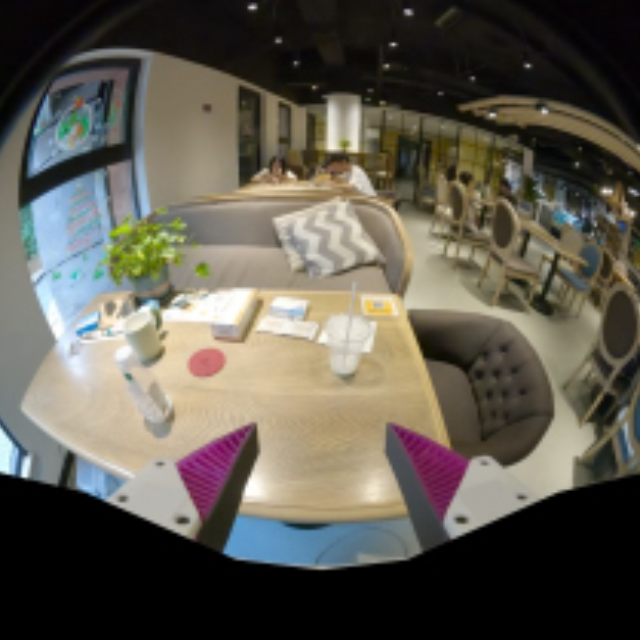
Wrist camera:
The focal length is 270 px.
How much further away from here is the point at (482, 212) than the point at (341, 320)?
288.8 cm behind.
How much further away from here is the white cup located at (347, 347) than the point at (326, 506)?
18.0 cm behind.
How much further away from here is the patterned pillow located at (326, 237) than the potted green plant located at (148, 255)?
70.3 cm behind.
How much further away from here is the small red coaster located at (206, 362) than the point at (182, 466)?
46.4 cm behind.
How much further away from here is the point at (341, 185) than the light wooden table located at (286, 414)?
205.8 cm behind.
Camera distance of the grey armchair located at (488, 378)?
Estimated at 77.0 cm.
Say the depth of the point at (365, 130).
Maybe 488.2 cm.
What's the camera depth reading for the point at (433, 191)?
Around 534.7 cm.
